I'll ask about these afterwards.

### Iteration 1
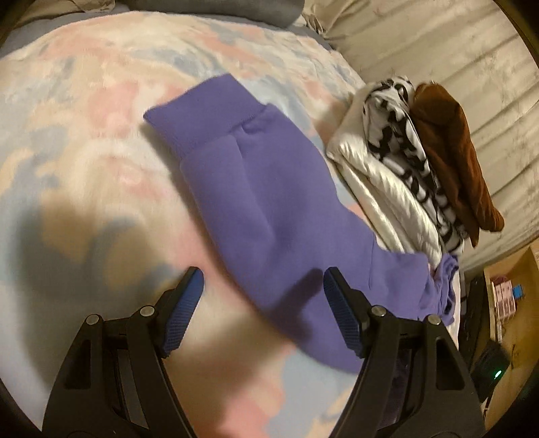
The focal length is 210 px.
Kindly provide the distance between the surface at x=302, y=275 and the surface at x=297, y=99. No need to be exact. about 9 inches
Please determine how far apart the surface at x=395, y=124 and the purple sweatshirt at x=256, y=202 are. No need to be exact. about 8 inches
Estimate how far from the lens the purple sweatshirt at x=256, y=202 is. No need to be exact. about 5 inches
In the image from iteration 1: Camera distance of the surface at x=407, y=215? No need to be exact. about 9 inches

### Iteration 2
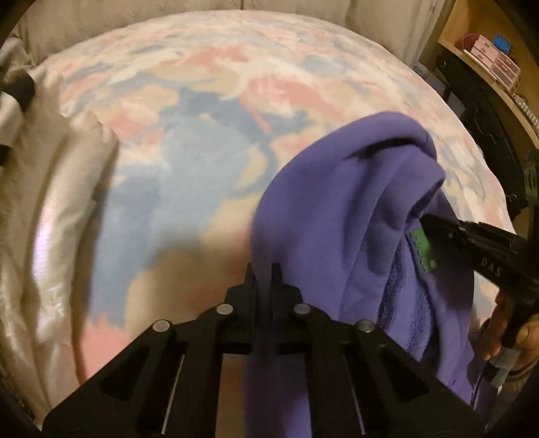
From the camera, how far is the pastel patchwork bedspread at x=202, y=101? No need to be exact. about 8 inches
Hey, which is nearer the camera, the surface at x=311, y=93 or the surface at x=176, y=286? the surface at x=176, y=286
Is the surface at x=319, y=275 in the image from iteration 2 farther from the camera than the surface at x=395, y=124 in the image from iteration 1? no

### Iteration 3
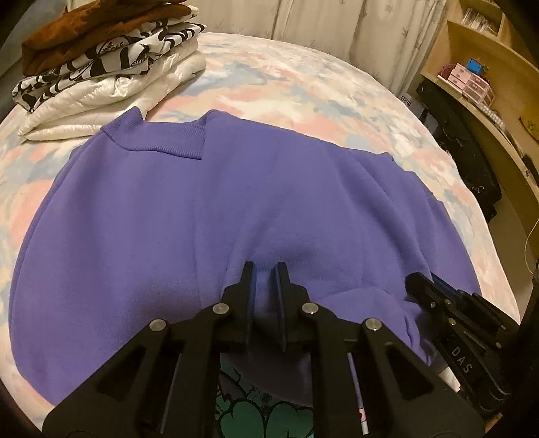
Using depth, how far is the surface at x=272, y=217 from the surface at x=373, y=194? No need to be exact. about 4 inches
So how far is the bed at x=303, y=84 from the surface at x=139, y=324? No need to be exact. about 22 inches
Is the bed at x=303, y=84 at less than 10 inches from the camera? no

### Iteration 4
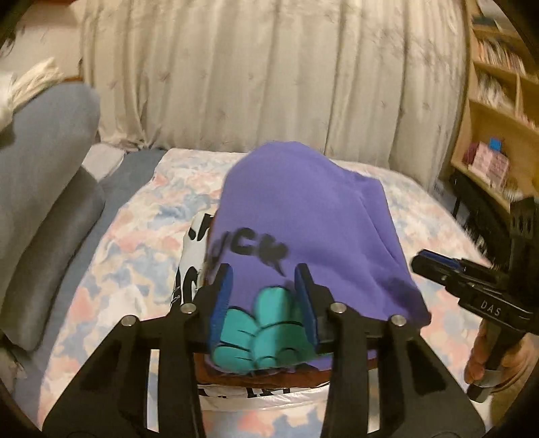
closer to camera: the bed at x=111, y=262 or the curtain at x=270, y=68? the bed
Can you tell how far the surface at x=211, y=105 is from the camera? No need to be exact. about 40 inches
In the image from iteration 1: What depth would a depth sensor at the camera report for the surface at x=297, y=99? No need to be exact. about 10 inches
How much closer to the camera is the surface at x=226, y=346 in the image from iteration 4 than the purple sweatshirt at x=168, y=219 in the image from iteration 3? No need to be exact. 1 inch
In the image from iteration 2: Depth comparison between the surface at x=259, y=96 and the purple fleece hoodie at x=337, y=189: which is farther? the surface at x=259, y=96
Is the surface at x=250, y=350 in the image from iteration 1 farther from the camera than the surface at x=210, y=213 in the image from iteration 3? no
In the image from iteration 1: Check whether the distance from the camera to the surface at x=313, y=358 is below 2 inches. no
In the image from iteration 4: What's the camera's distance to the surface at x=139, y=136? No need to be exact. about 41 inches
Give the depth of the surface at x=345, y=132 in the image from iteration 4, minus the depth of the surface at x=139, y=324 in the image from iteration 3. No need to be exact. 41 inches
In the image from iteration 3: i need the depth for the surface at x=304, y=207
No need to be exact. about 6 inches
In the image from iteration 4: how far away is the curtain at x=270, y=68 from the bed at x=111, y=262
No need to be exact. about 43 inches
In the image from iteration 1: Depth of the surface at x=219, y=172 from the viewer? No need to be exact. about 4 inches
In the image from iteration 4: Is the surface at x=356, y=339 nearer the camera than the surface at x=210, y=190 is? yes
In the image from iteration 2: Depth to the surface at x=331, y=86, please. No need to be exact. about 11 inches
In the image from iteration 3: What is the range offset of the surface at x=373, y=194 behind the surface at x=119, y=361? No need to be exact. about 5 inches
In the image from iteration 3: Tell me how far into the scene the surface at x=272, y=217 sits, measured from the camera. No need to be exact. about 5 inches
